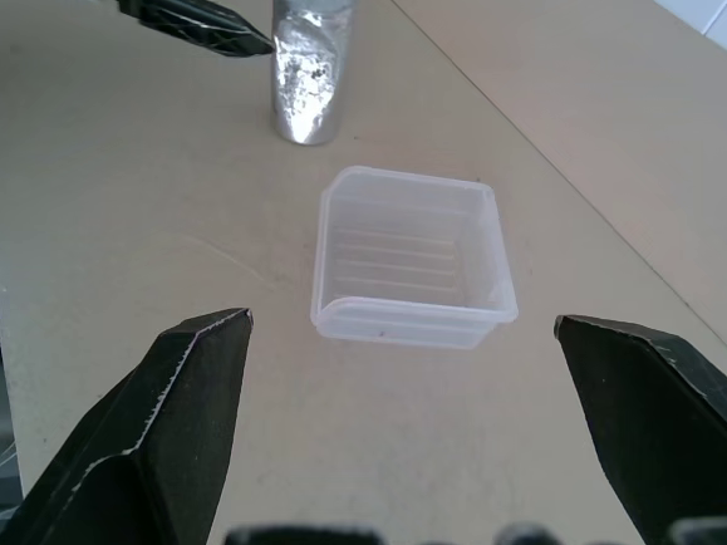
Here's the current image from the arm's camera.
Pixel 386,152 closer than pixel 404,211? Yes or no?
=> no
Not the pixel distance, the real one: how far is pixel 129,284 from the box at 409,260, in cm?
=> 16.5 centimetres
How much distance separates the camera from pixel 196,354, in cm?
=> 7.4 centimetres
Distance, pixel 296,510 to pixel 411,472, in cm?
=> 5.7 centimetres
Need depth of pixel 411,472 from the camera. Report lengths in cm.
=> 24.1 centimetres
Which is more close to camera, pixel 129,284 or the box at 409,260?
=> pixel 129,284
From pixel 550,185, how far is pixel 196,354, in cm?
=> 37.6 centimetres
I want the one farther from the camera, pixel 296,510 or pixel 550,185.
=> pixel 550,185
